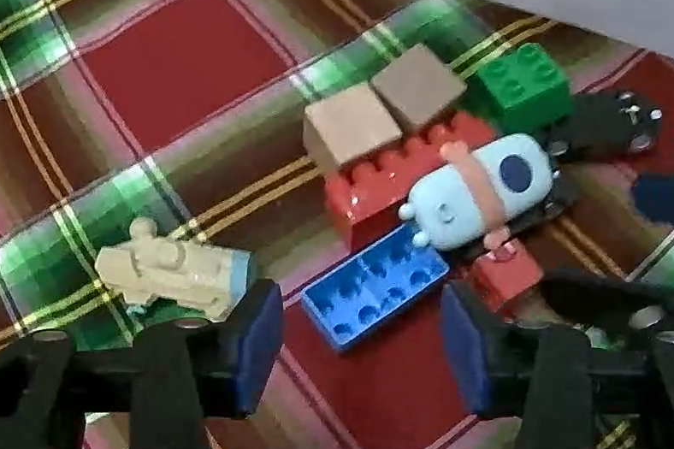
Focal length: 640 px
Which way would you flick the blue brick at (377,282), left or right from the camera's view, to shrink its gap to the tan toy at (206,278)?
Left
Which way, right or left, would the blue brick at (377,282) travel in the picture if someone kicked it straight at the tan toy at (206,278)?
Left
